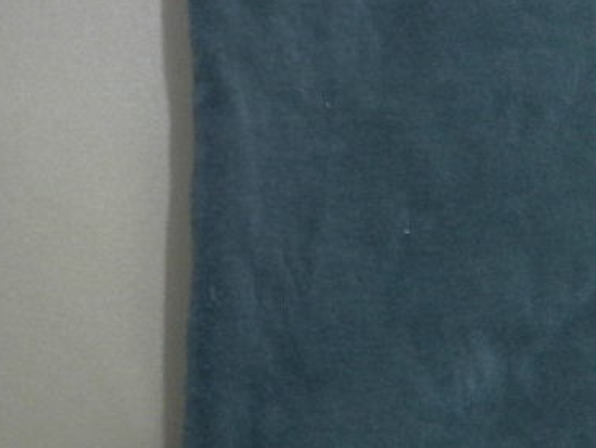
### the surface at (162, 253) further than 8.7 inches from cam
no

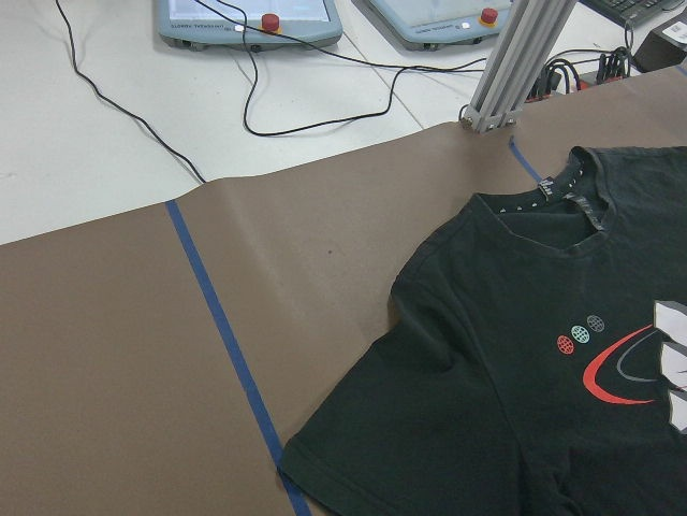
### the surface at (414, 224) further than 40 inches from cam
no

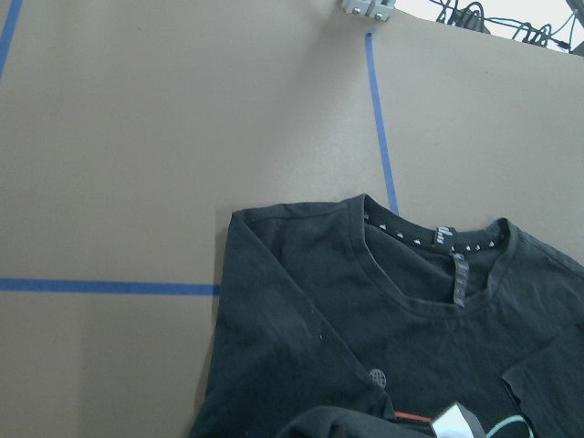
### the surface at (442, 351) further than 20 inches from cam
no

